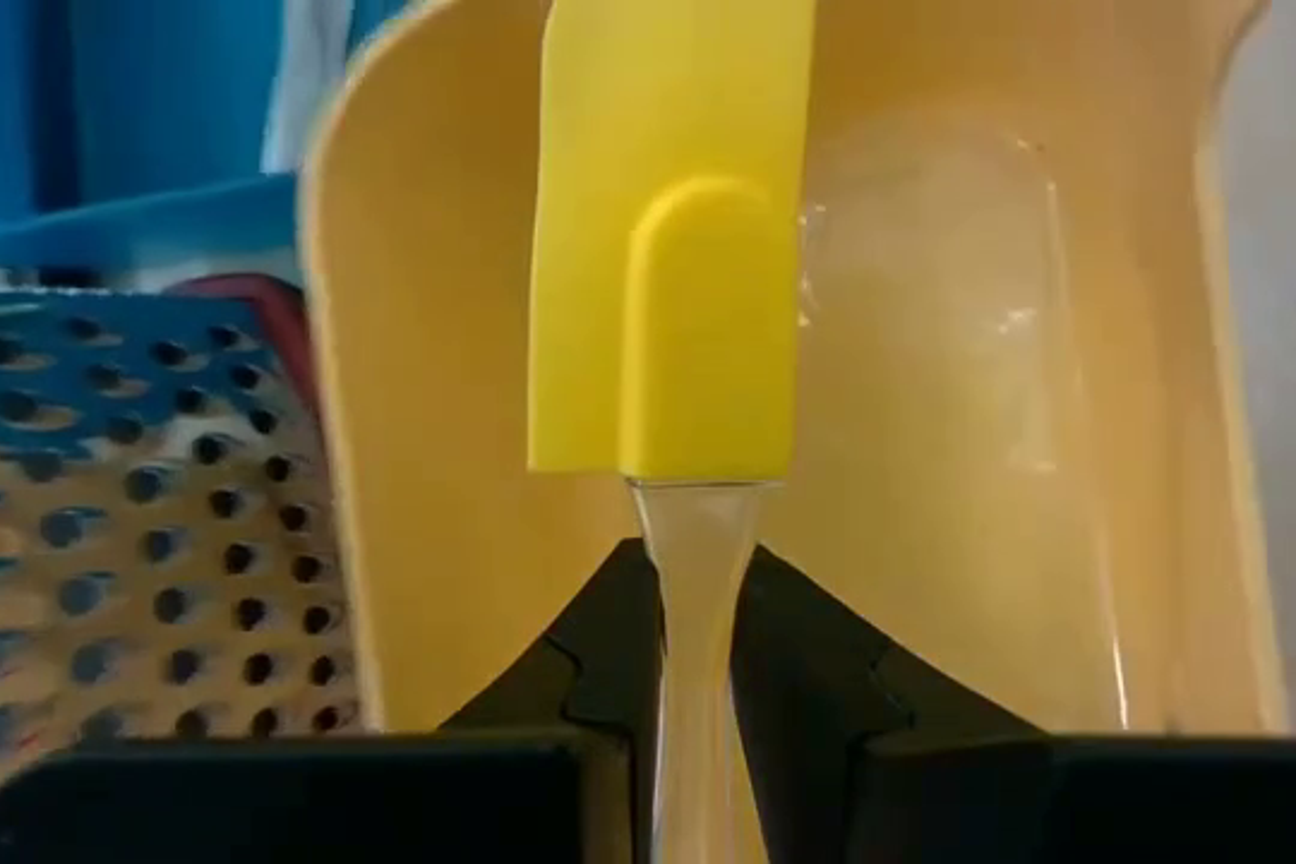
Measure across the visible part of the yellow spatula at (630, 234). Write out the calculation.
Physical size: about 2.8 cm
Opposite edges: (537, 230), (795, 243)
Apparent size = sqrt((795 - 537)^2 + (243 - 230)^2) = 258 px
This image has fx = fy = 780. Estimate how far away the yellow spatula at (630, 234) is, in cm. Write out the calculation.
Depth = focal length * physical size / apparent size = 780 * 2.8 / 258 = 8.5 cm
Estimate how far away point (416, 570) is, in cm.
14.3
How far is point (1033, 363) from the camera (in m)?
0.16
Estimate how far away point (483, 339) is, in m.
0.17
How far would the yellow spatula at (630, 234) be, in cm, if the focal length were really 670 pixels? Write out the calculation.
Depth = focal length * physical size / apparent size = 670 * 2.8 / 258 = 7.3 cm
